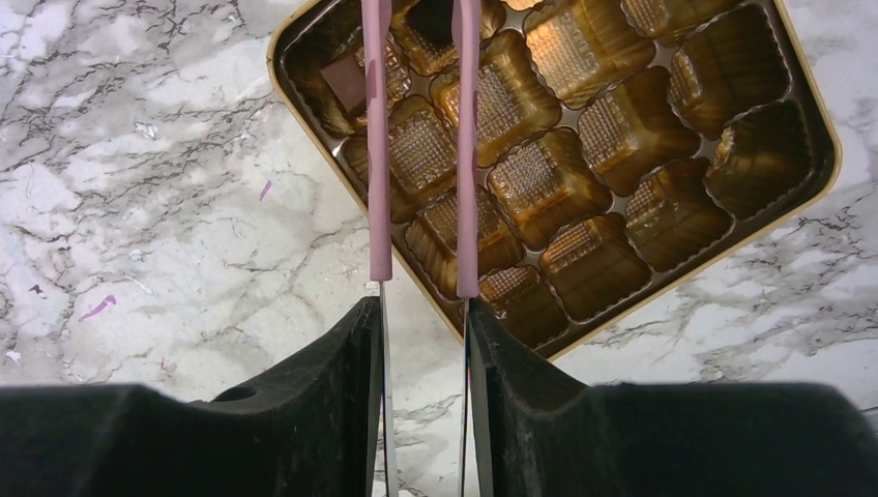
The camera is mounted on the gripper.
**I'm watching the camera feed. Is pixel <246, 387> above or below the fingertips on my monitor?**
Below.

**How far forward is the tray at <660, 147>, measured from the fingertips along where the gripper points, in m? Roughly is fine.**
Around 0.09 m.

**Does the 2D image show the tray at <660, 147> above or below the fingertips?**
Above.

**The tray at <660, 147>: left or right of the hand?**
Right.

